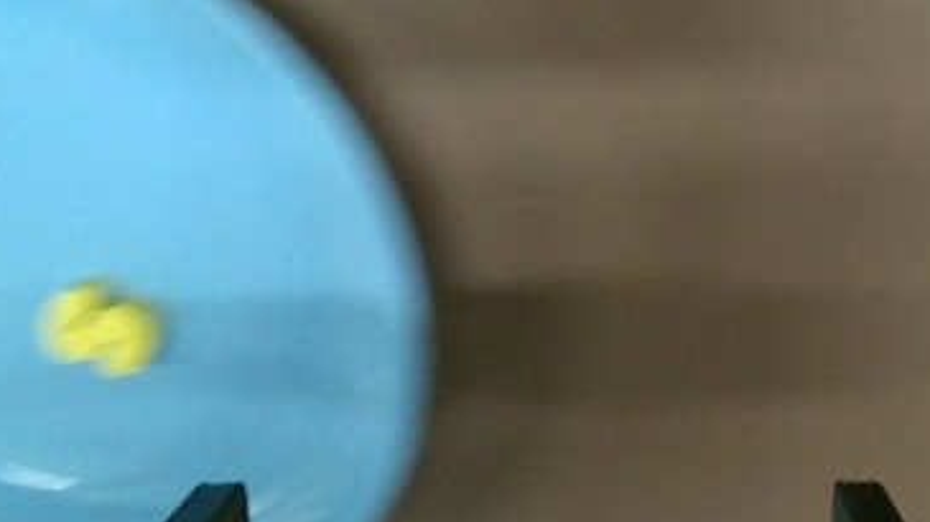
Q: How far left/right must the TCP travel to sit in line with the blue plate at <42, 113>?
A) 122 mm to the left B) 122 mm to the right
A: A) 122 mm to the left
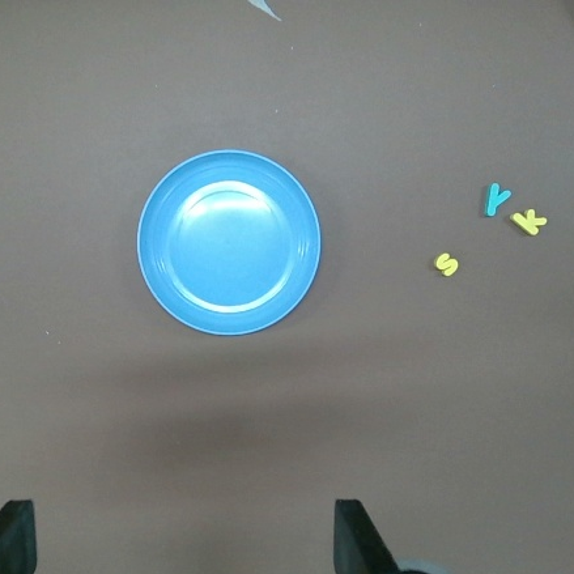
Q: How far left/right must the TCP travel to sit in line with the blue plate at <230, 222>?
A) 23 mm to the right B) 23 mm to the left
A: A) 23 mm to the right
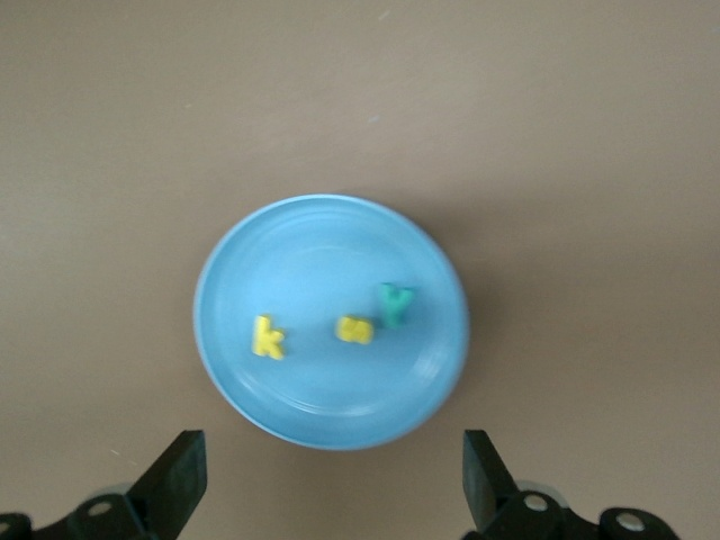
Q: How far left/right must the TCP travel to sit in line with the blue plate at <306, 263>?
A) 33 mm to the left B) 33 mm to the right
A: A) 33 mm to the left
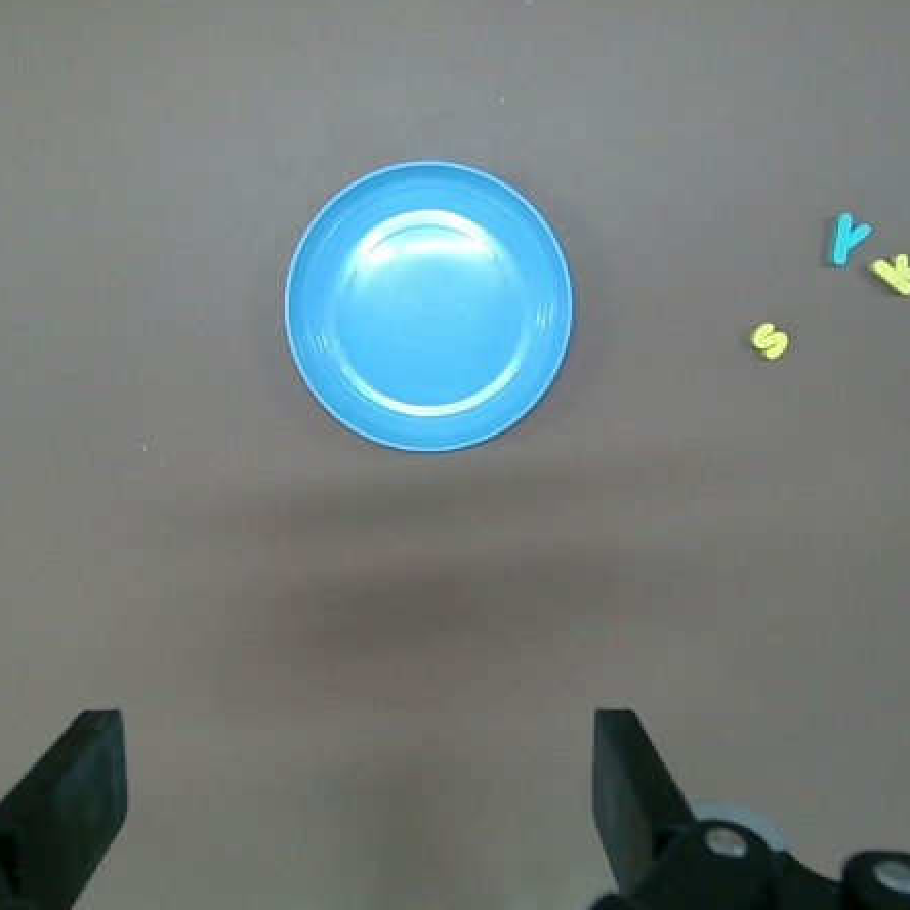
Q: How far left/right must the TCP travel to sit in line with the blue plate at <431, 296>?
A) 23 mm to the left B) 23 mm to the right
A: B) 23 mm to the right
